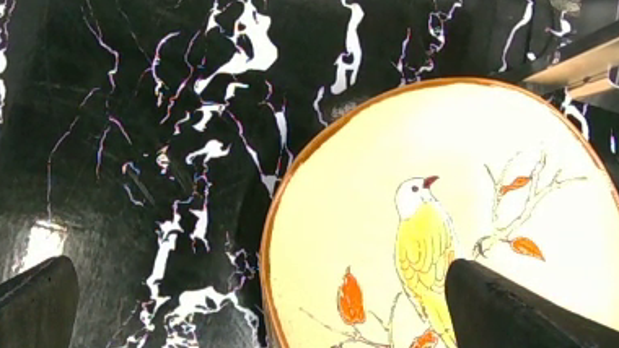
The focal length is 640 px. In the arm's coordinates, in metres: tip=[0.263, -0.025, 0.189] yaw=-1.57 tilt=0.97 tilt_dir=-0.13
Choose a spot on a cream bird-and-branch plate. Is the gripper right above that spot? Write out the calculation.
Cream bird-and-branch plate: pixel (443, 171)
Going straight down, the gripper lands at: (206, 262)
Error right in the picture: about 0.120 m
Error up in the picture: about 0.048 m
Picture right, in the arm's axes = (cos(yaw), sin(yaw)) = (cos(-1.57), sin(-1.57)) = (0.001, -1.000)
Picture up, in the arm's axes = (-sin(yaw), cos(yaw)) = (1.000, 0.001)
Move = error right * picture right + error up * picture up = 0.120 * (0.001, -1.000) + 0.048 * (1.000, 0.001) = (0.048, -0.120) m
Target = tip + move = (0.263, -0.025) + (0.048, -0.120) = (0.311, -0.145) m
Distance to move = sqrt(0.048^2 + (-0.120)^2) = 0.129 m
Lined up (within 0.02 m)? 0.129 >= 0.02, so no
